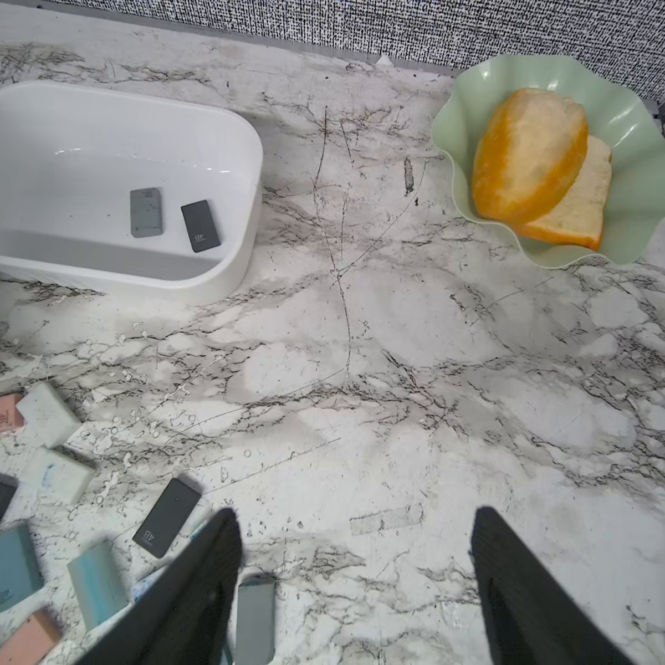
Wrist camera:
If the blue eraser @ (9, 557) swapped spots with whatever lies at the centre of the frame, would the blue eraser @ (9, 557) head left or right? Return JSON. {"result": "right"}
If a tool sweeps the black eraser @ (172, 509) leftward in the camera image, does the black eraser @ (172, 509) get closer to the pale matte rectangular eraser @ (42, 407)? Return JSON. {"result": "yes"}
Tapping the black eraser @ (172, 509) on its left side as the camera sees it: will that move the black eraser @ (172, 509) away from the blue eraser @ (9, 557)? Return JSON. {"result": "yes"}
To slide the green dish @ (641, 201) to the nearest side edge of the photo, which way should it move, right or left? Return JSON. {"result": "right"}
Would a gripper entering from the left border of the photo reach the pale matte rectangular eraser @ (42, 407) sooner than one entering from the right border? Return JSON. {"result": "yes"}
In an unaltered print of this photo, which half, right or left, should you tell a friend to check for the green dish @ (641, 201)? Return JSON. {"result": "right"}
